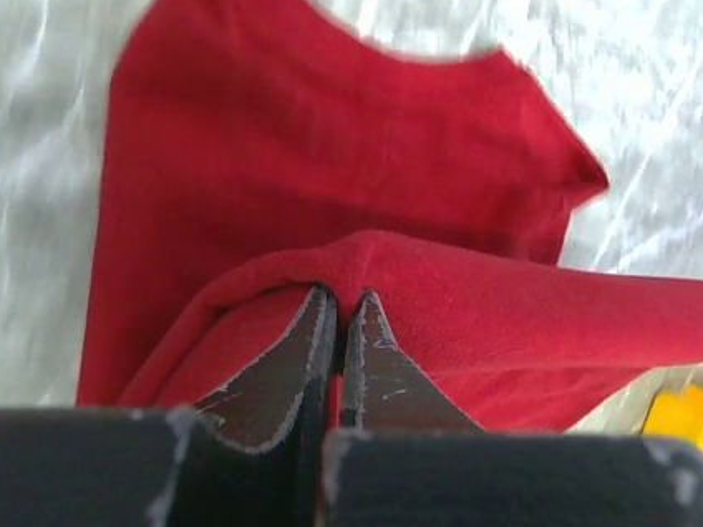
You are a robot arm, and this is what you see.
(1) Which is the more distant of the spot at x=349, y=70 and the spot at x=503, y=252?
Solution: The spot at x=503, y=252 is further away.
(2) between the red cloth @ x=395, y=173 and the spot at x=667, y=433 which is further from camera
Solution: The farther one is the spot at x=667, y=433.
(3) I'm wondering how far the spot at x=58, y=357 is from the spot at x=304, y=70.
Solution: They're about 148 mm apart.
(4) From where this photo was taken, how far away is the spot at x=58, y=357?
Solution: About 238 mm.
